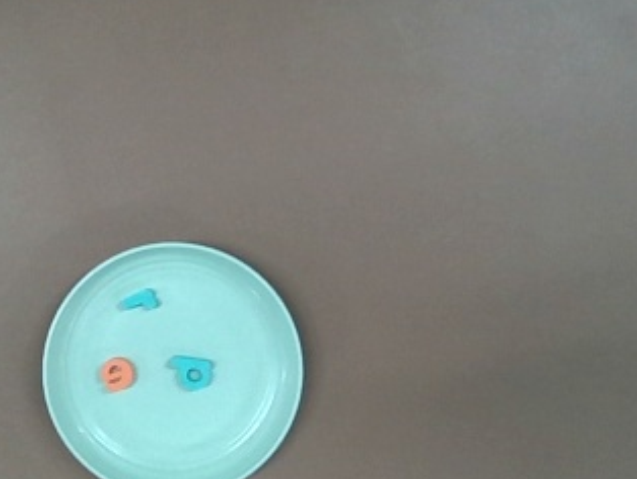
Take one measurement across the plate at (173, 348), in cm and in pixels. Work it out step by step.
True size ≈ 19.8 cm
Opposite edges: (43, 371), (301, 371)
Apparent size = 301 − 43 = 258 px
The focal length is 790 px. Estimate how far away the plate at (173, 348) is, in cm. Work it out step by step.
Distance from the camera = focal length × true size / apparent size = 790 × 19.8 / 258 = 60.6 cm
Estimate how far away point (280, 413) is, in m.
0.611
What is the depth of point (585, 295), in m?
0.630
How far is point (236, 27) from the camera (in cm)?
62.0
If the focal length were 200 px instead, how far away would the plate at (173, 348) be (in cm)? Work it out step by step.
Distance from the camera = focal length × true size / apparent size = 200 × 19.8 / 258 = 15.3 cm
